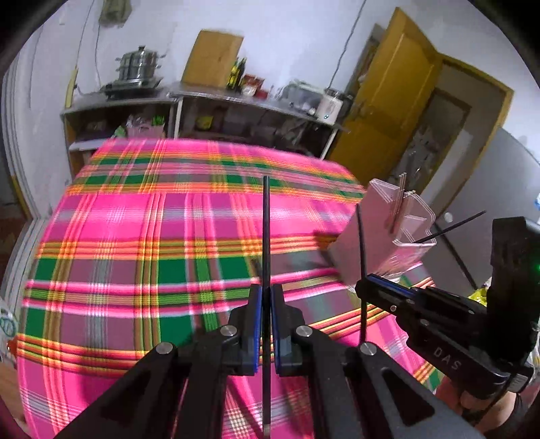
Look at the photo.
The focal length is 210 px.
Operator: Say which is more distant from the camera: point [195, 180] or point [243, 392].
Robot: Point [195, 180] is deeper.
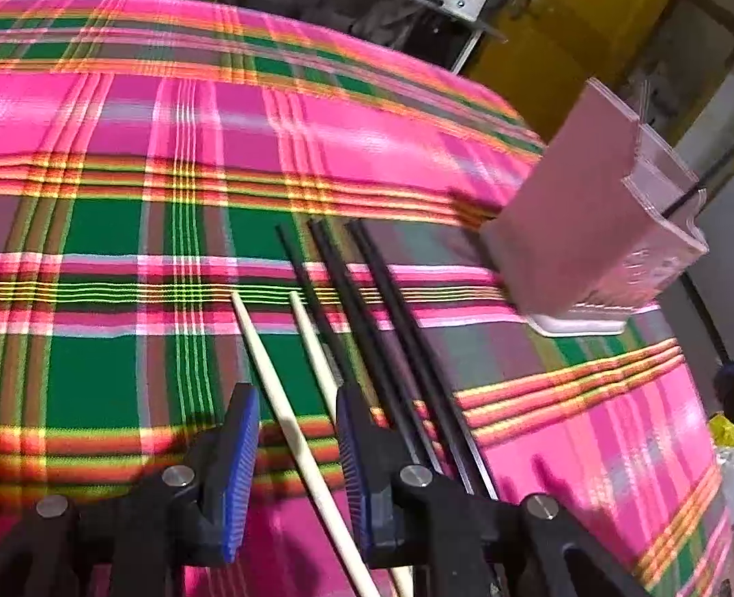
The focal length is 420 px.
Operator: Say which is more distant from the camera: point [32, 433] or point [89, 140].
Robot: Point [89, 140] is deeper.
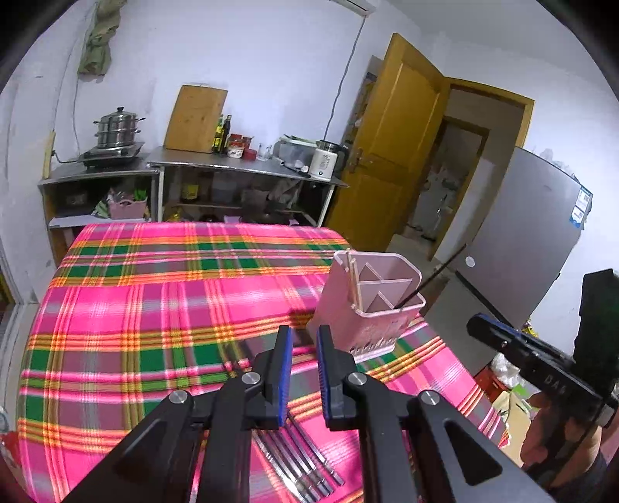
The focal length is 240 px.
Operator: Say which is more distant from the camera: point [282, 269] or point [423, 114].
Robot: Point [423, 114] is deeper.
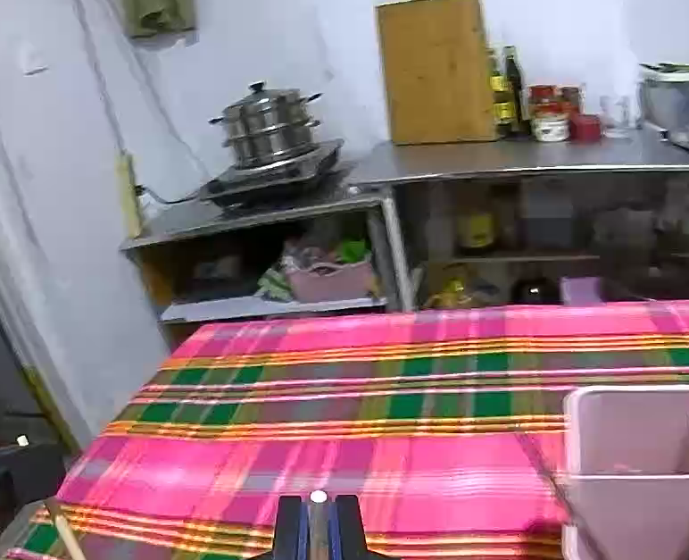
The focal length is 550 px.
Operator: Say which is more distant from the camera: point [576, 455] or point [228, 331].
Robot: Point [228, 331] is deeper.
